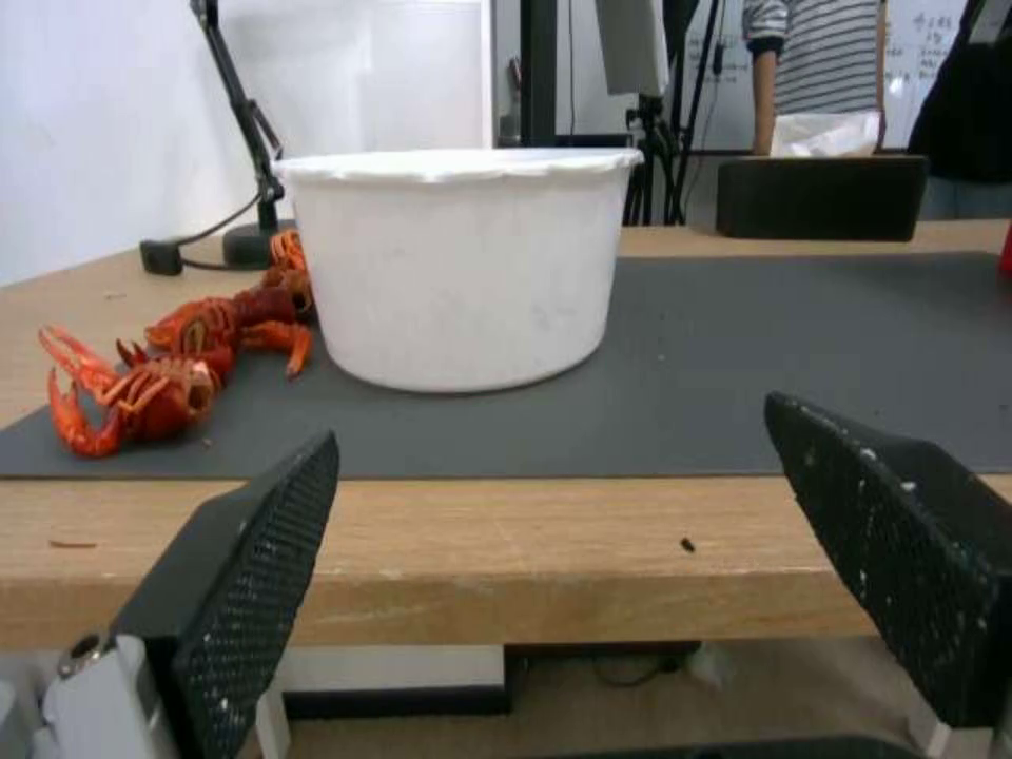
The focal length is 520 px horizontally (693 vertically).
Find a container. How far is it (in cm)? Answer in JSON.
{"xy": [462, 265], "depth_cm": 24.3}
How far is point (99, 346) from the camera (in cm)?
37.0
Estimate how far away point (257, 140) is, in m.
0.61
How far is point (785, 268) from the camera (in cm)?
52.7
